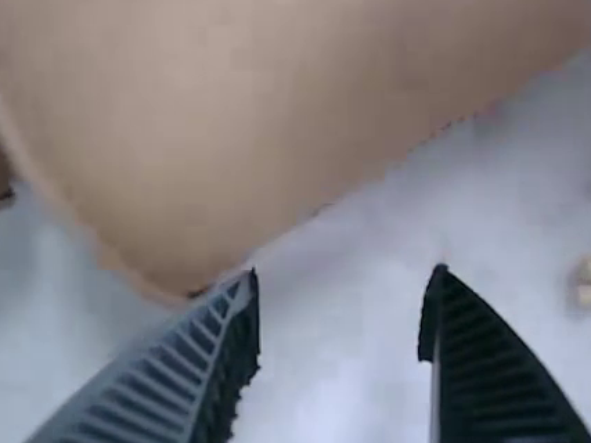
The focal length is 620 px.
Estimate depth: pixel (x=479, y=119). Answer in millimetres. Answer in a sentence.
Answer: Pixel (x=479, y=119) is at a depth of 137mm.
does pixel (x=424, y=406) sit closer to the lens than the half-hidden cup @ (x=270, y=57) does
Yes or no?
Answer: No
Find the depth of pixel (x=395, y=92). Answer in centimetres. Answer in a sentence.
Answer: The camera is separated from pixel (x=395, y=92) by 9.2cm.
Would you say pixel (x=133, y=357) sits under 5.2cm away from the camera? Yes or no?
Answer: No
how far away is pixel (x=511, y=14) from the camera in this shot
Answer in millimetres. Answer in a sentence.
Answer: Relative to the camera, pixel (x=511, y=14) sits at a depth of 90mm.
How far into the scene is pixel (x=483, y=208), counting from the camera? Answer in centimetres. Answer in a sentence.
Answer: The depth of pixel (x=483, y=208) is 13.8cm.
